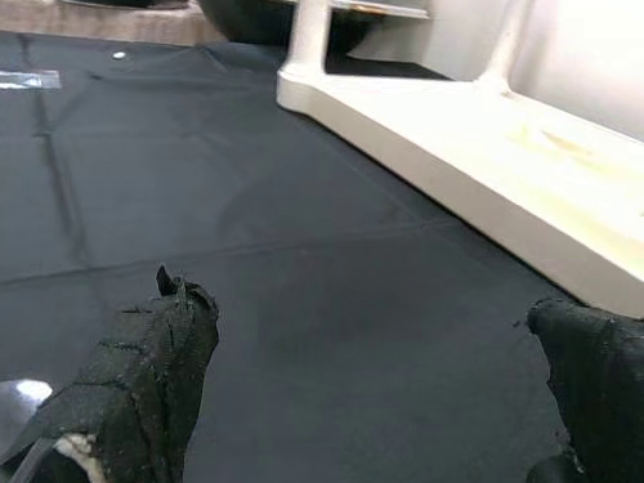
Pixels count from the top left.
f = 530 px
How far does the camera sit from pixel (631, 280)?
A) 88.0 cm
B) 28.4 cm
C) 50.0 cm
B

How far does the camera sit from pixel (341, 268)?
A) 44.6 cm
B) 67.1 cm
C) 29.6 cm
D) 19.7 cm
C

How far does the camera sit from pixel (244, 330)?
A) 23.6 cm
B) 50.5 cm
A

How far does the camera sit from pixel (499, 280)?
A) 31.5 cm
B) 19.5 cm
A

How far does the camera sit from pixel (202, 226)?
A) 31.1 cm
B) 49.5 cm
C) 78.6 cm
A

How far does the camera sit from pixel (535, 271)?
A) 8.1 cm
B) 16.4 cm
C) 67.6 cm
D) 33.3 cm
D

